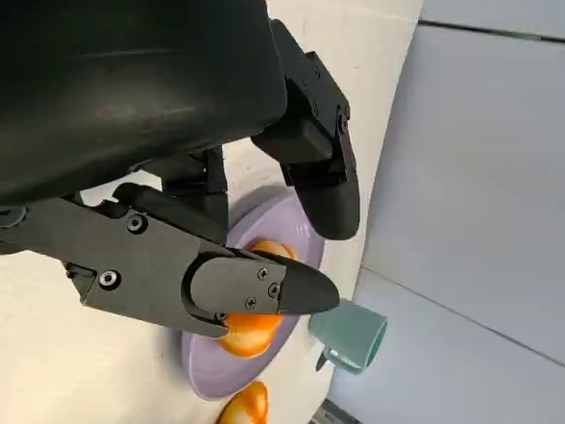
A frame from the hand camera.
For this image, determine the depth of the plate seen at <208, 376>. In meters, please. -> I'd say 0.343 m.
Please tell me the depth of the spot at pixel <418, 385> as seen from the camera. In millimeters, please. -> I'd say 710 mm.
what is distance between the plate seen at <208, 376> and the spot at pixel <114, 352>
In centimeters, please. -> ~11.3 cm
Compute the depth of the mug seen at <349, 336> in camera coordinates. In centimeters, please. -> Close to 53.6 cm.
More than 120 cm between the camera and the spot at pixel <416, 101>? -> No.
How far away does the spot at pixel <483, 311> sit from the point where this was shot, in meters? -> It's roughly 0.576 m from the lens.
